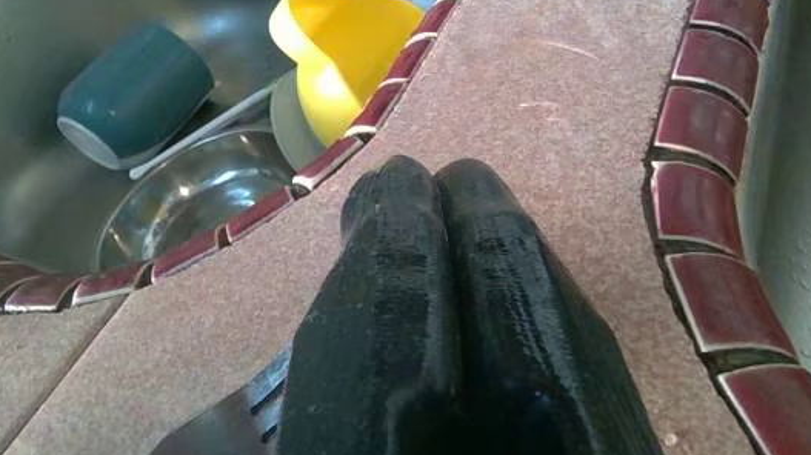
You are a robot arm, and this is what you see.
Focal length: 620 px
Q1. Which direction, right or left, would you tug the dark teal cup at <119, 112> to get it nearer the middle of the image?
A1. right

Q2. Would you need to add to the small steel bowl at <214, 179>'s x-coordinate to reach the centre's x?
A2. yes

Q3. For a person standing where the camera is and facing the same way, which hand, right or left, is farther from the dark teal cup at <119, 112>?
A3. right

